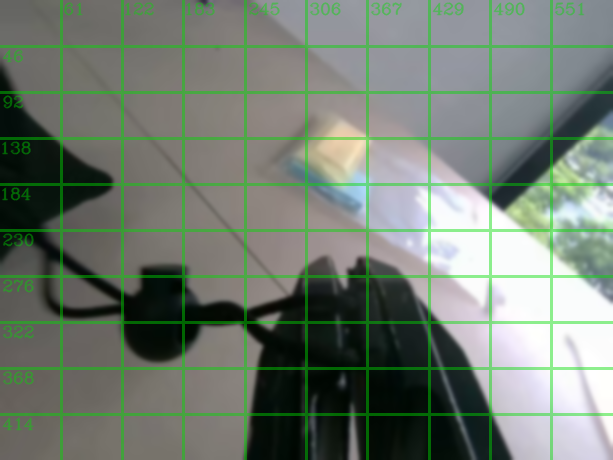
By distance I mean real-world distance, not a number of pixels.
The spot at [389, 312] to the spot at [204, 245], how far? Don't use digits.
eighteen centimetres

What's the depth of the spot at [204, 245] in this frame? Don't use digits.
twenty-four centimetres

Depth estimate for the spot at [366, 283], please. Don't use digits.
eight centimetres

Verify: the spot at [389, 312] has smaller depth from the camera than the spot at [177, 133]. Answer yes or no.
yes

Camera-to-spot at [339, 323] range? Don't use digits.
seven centimetres

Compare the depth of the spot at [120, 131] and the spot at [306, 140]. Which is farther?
the spot at [306, 140]

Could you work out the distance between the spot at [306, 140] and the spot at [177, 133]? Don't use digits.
twelve centimetres

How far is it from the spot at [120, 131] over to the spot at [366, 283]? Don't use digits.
twenty-five centimetres

